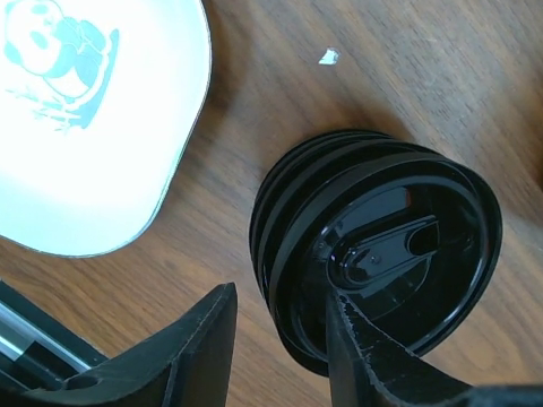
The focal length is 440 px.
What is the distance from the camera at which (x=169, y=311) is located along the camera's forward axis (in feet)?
0.847

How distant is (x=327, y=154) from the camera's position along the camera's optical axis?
0.163m

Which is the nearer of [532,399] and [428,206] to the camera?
[532,399]

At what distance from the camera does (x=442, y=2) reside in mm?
182

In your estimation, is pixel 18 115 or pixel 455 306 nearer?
pixel 455 306

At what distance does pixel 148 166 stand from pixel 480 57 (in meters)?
0.157

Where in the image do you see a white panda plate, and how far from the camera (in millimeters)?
(59,97), 213 millimeters

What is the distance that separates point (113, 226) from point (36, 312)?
108 mm

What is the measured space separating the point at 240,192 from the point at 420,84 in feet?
0.327

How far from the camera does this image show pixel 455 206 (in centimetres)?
15.2

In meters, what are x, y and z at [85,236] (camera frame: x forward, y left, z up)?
(0.208, 0.085, -0.016)

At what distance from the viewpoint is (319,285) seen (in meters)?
0.152

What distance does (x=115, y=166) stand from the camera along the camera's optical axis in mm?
221

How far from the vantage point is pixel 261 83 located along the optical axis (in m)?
0.203

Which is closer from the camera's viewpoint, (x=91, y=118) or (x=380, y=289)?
(x=380, y=289)

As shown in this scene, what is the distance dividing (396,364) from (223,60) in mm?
159

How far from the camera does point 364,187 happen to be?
138 millimetres

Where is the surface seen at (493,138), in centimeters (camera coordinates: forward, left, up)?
(20.1, -10.4, 3.1)
